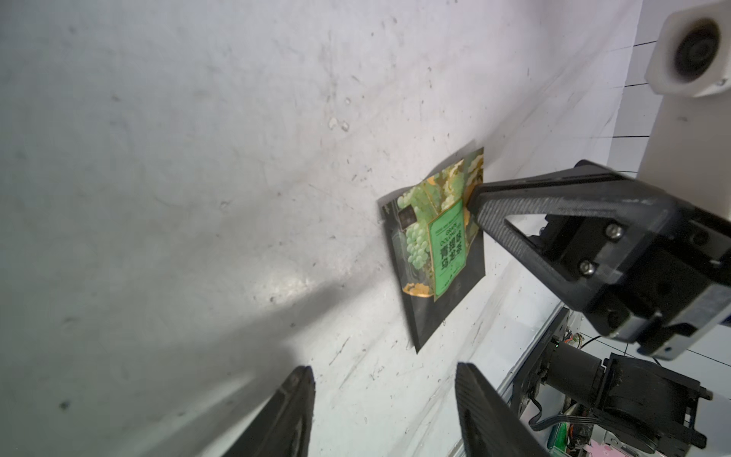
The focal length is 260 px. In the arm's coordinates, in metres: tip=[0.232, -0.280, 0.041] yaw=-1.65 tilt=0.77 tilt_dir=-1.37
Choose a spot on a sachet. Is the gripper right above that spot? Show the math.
Sachet: at (431, 254)
Going straight down, the gripper lands at: (340, 341)
Offset right in the image: about 0.056 m
Offset up in the image: about 0.026 m
Image right, in the arm's axes = (cos(yaw), sin(yaw)) = (cos(-1.65), sin(-1.65)) = (-0.079, -0.997)
Image up, in the arm's axes = (-sin(yaw), cos(yaw)) = (0.997, -0.079)
Move = offset right * image right + offset up * image up = 0.056 * (-0.079, -0.997) + 0.026 * (0.997, -0.079) = (0.021, -0.058) m
Goal = tip + move = (0.232, -0.280) + (0.021, -0.058) = (0.253, -0.338) m
Distance to move = sqrt(0.021^2 + (-0.058)^2) = 0.062 m
Lined up (within 0.02 m)? 0.062 >= 0.02, so no
